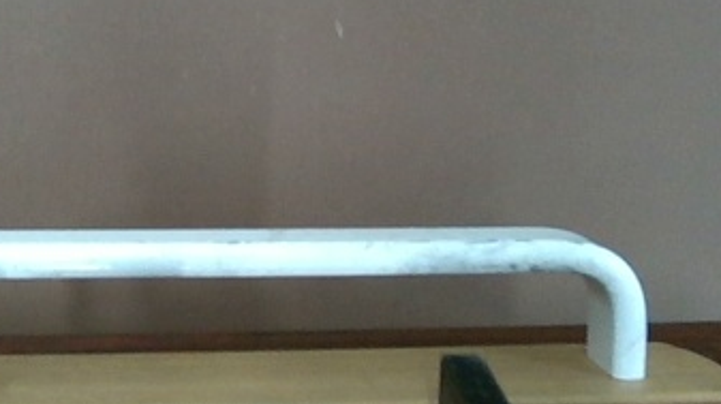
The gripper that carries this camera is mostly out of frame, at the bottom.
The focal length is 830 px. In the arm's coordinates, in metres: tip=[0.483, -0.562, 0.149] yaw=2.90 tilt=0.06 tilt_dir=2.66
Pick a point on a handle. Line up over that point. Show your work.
Handle: pixel (244, 259)
Spot straight below the gripper: (197, 352)
Error right in the picture ≈ 0.011 m
Error up in the picture ≈ 0.019 m
Picture right, in the arm's axes = (cos(yaw), sin(yaw)) = (cos(2.90), sin(2.90)) = (-0.971, 0.239)
Picture up, in the arm's axes = (-sin(yaw), cos(yaw)) = (-0.239, -0.971)
Move = error right × picture right + error up × picture up = 0.011 × (-0.971, 0.239) + 0.019 × (-0.239, -0.971) = (-0.015, -0.016) m
Target = tip + move = (0.483, -0.562) + (-0.015, -0.016) = (0.468, -0.578) m
Length of the move = √((-0.015)² + (-0.016)²) = 0.022 m
Lined up before moving (within 0.02 m)? 0.022 ≥ 0.02, so no
